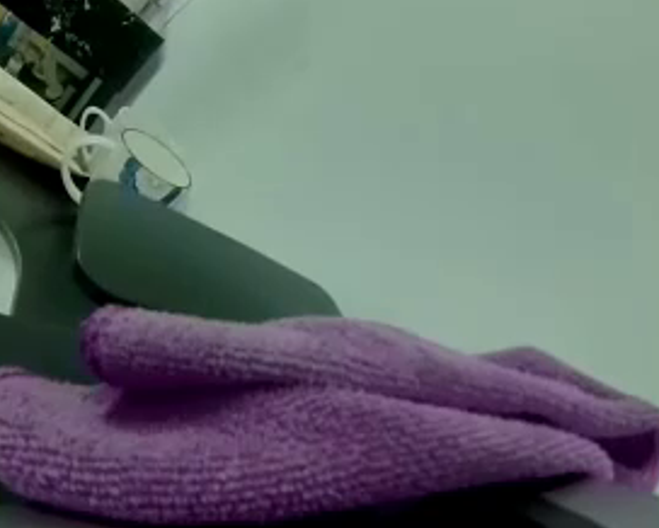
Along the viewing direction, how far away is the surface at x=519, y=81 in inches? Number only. 6.8
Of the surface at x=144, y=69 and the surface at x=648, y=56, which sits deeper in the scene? surface at x=144, y=69
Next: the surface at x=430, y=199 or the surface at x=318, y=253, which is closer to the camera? surface at x=430, y=199
